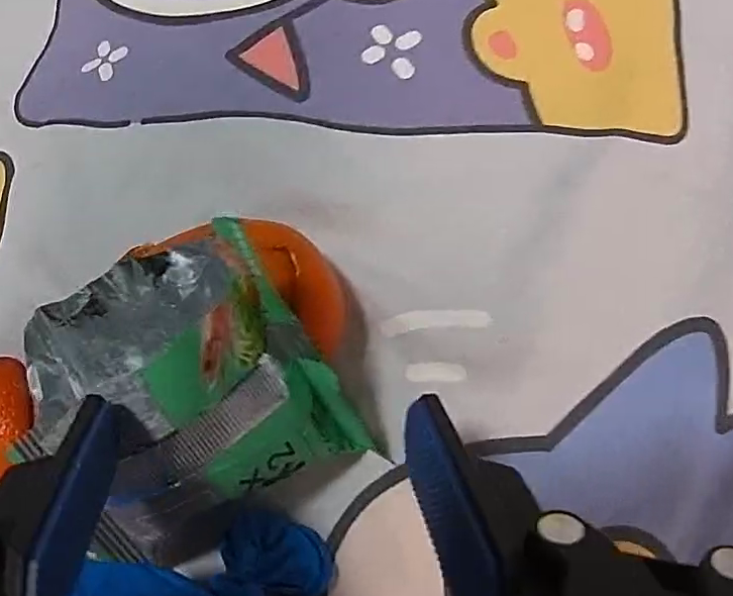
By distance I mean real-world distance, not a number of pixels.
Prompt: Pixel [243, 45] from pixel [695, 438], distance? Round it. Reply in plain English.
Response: The distance separating pixel [243, 45] and pixel [695, 438] is roughly 7 in.

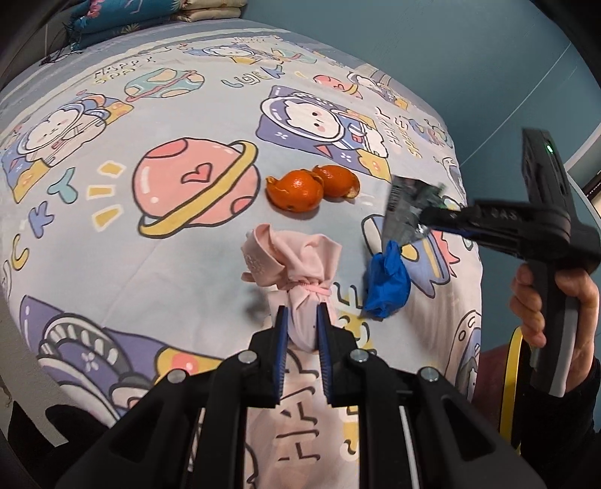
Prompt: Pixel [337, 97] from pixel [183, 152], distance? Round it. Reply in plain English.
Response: The distance separating pixel [337, 97] and pixel [183, 152] is roughly 17 in.

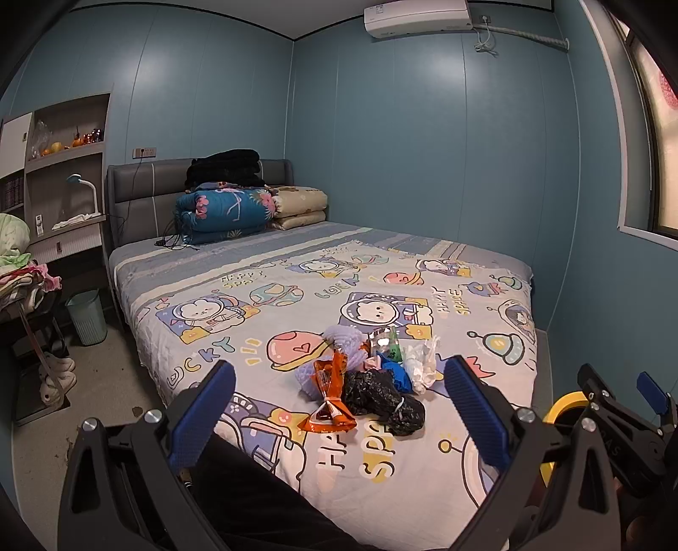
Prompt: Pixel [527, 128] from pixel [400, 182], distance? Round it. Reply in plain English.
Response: The distance separating pixel [527, 128] and pixel [400, 182] is roughly 44 in.

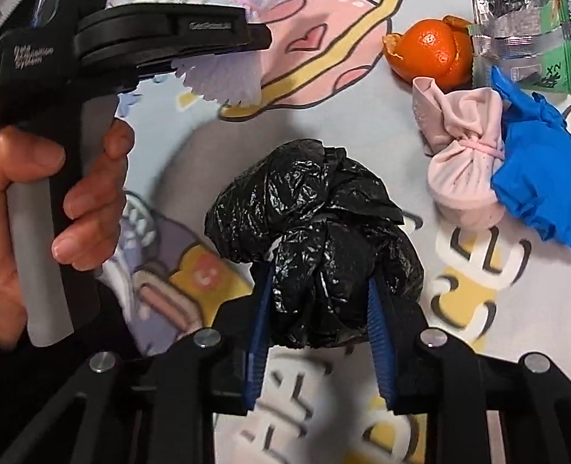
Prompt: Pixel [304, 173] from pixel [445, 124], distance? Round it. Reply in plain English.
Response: The distance separating pixel [304, 173] and pixel [445, 124] is roughly 3 in.

